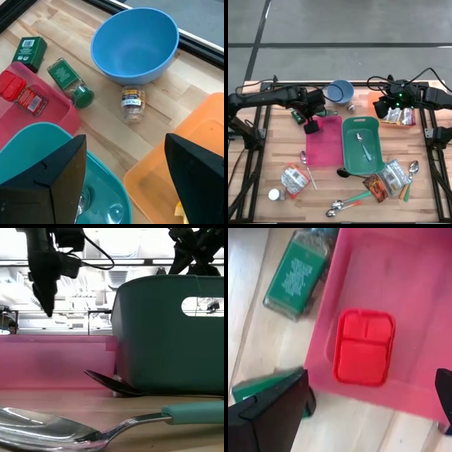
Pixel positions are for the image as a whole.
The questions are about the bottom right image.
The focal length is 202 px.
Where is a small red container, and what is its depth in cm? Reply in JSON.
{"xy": [364, 346], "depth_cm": 16.7}
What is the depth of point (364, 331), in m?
0.17
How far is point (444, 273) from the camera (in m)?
0.24
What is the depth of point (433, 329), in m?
0.25
